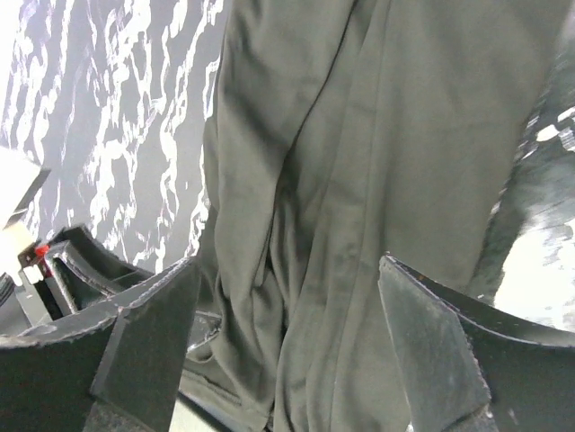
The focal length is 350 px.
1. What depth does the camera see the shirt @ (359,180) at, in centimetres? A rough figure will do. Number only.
24
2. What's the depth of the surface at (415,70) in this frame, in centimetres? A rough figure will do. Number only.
22
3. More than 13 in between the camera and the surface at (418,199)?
Nope.
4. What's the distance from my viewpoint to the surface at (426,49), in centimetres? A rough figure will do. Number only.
22
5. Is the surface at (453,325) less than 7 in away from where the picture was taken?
Yep.
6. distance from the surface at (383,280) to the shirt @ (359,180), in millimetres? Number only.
116
